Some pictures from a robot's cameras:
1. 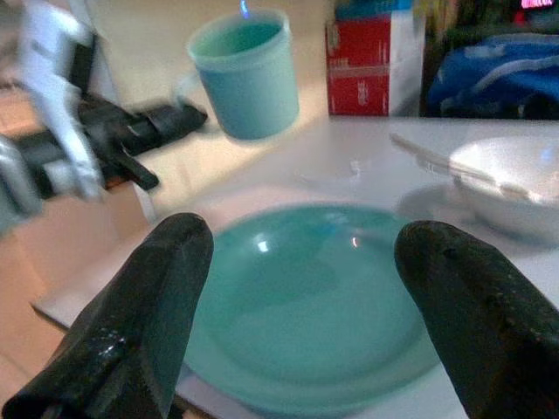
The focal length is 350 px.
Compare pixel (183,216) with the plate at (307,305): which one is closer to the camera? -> pixel (183,216)
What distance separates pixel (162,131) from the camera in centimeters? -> roughly 25.9 centimeters
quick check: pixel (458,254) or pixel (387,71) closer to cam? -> pixel (458,254)
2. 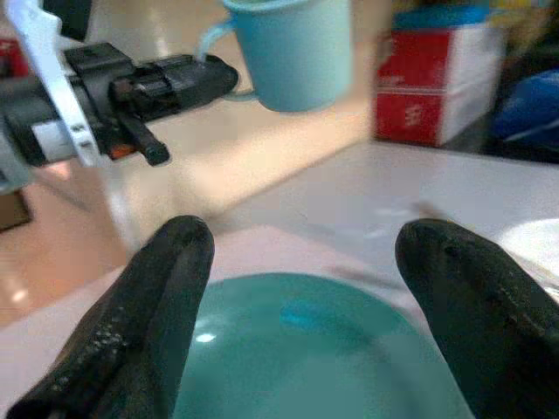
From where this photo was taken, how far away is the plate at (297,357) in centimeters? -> roughly 24.4 centimeters
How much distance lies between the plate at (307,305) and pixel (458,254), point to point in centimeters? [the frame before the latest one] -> roughly 21.9 centimeters
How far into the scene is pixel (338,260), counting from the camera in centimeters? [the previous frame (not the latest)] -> roughly 32.4 centimeters
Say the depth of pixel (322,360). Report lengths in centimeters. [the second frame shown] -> roughly 23.8 centimeters
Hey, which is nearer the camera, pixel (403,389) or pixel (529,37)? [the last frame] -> pixel (403,389)
